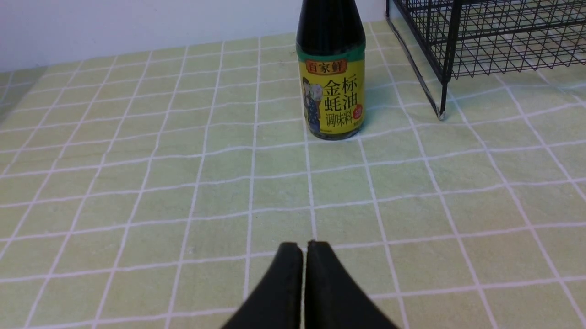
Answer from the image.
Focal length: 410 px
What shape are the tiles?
Square
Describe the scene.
A dark bottle with a green and gold label stands on a pale tiled surface, with its top cut off by the frame. A black wire mesh object is partly visible at the top right. A dark gripper part pokes in from the bottom edge.
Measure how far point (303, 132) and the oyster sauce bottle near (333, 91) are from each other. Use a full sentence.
As the crow flies, point (303, 132) to the oyster sauce bottle near (333, 91) is 62 mm.
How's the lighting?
Fairly dim and soft
